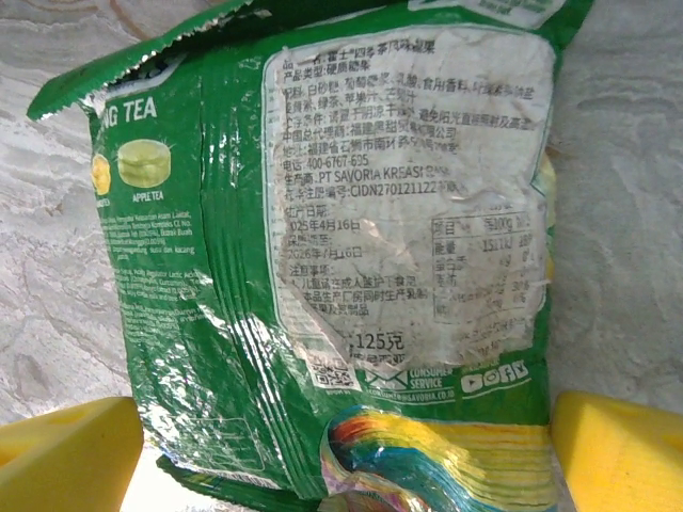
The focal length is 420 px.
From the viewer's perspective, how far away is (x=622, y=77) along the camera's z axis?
85 millimetres

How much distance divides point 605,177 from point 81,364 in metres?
0.228

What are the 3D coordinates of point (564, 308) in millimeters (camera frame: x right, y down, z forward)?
(55, 13, 104)

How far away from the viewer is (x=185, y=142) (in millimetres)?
89

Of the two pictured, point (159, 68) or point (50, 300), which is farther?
point (50, 300)

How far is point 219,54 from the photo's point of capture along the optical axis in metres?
0.086

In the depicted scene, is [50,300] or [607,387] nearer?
[607,387]

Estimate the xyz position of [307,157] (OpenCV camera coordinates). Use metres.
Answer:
(-0.007, -0.019, 0.079)

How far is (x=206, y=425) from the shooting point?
0.114 m

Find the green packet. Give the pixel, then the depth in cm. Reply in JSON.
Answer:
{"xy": [364, 234], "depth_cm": 7.8}

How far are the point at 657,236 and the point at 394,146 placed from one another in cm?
6.4

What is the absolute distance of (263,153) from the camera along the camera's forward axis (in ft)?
0.267

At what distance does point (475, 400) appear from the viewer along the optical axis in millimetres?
85

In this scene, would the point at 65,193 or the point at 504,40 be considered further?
the point at 65,193

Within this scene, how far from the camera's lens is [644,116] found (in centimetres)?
8.6

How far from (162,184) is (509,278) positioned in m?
0.077

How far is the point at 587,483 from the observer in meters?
0.083
